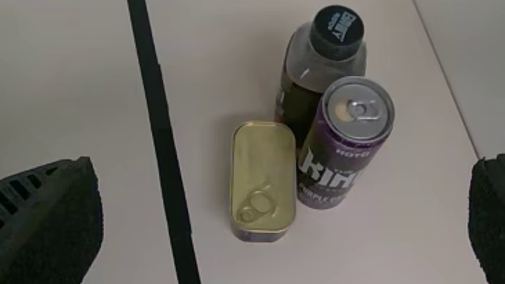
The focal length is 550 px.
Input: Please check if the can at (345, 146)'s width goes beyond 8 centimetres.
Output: no
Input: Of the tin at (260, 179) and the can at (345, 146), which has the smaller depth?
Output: can
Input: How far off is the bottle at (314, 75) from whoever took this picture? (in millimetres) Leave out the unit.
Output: 430
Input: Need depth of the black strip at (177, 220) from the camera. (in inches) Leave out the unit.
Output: 19.2
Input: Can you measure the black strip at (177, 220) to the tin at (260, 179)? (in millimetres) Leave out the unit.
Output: 88
